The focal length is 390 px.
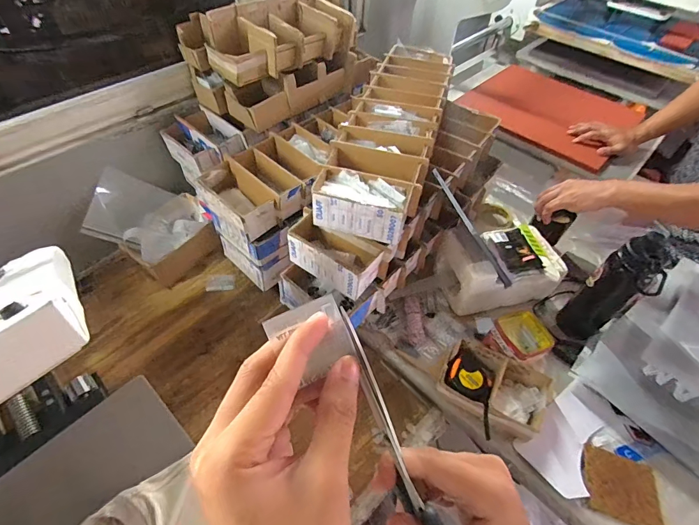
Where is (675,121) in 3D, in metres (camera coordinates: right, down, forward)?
(0.803, -0.349, 0.965)

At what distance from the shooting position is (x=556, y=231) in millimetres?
921

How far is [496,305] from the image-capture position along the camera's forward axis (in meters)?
0.82

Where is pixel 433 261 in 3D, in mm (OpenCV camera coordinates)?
(195, -3, 904)

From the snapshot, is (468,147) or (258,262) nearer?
(258,262)

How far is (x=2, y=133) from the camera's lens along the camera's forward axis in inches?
27.48

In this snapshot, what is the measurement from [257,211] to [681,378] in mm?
801

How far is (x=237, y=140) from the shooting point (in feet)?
2.81

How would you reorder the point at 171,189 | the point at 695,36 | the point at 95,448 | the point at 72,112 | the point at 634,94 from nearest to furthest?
the point at 95,448 < the point at 72,112 < the point at 171,189 < the point at 695,36 < the point at 634,94

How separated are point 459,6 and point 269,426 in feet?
4.34

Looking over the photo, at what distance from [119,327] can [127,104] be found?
0.49 metres

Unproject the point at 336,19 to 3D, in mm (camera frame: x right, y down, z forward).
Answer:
(-29, -522, 815)

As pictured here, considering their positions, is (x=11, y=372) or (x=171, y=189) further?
(x=171, y=189)

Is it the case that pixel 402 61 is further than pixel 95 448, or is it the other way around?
pixel 402 61

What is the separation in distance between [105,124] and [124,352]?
0.49 meters

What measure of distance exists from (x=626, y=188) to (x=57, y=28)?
4.904ft

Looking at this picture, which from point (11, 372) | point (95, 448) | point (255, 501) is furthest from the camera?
point (95, 448)

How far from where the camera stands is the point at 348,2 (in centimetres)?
114.2

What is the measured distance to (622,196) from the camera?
771mm

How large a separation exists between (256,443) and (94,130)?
886 mm

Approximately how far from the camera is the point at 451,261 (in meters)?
0.82

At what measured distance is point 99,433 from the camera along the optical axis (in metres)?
0.55

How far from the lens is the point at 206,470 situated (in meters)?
0.17
